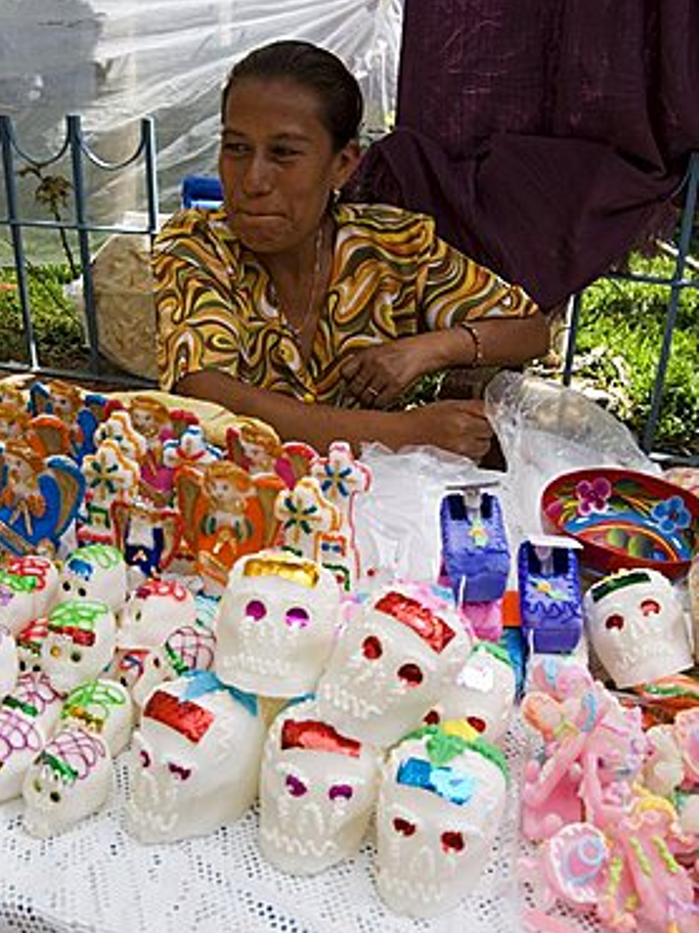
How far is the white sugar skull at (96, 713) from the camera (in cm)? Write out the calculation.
Opposite edges: (67, 696), (128, 743)
Physical size ≈ 6.2 cm
Size in pixels = √((128 − 67)² + (743 − 696)²) = 77 px
Focal length ≈ 1020 px
Depth = focal length × physical size ÷ size in pixels = 1020 × 6.2 ÷ 77 = 82.1 cm
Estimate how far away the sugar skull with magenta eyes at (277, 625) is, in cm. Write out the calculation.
Opposite edges: (278, 550), (278, 700)
Physical size ≈ 11.2 cm
Size in pixels = 700 − 550 = 150 px
Depth = focal length × physical size ÷ size in pixels = 1020 × 11.2 ÷ 150 = 76.2 cm
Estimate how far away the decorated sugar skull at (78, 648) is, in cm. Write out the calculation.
Opposite edges: (67, 600), (67, 694)
Physical size ≈ 7.8 cm
Size in pixels = 694 − 600 = 94 px
Depth = focal length × physical size ÷ size in pixels = 1020 × 7.8 ÷ 94 = 84.6 cm
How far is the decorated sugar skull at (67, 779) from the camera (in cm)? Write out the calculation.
Opposite edges: (67, 722), (67, 831)
Physical size ≈ 8.1 cm
Size in pixels = 831 − 722 = 109 px
Depth = focal length × physical size ÷ size in pixels = 1020 × 8.1 ÷ 109 = 75.8 cm
